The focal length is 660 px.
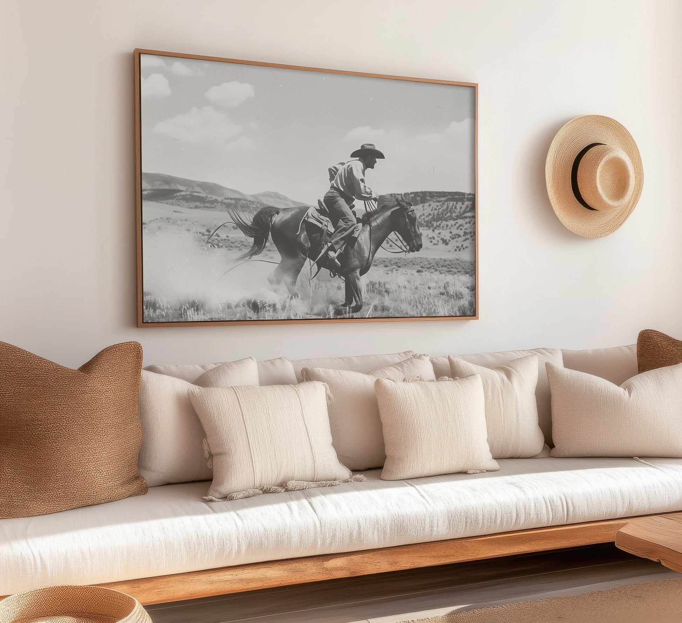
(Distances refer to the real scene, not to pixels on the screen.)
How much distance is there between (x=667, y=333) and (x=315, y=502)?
2442mm

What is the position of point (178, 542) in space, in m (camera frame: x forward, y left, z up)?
(1.92, 0.47, -0.68)

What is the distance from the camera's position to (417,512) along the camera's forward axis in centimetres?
214

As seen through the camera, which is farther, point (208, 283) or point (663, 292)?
point (663, 292)

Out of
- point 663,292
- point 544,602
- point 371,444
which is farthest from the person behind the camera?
point 663,292

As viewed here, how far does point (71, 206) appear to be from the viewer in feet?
8.70

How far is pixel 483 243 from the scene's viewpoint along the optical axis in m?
3.26

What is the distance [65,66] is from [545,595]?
8.88 feet

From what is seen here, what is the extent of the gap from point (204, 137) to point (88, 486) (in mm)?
1505

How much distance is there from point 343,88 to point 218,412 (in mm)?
1609

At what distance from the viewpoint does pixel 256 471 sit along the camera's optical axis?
7.34 ft

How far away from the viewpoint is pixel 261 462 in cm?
225

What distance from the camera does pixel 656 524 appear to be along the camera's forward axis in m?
1.97

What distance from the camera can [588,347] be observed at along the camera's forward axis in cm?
345

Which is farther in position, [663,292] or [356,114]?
[663,292]

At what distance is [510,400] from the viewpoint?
271cm

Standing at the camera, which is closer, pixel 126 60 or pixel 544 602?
pixel 544 602

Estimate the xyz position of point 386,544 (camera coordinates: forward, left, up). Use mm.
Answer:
(2105, -146, -748)

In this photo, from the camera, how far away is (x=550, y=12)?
3355mm

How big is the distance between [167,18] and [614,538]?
8.71 feet

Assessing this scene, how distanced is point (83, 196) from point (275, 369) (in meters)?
1.05

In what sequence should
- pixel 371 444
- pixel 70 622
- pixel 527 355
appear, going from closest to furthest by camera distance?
pixel 70 622, pixel 371 444, pixel 527 355

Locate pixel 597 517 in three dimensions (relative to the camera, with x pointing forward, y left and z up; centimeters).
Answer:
(233, -91, -73)
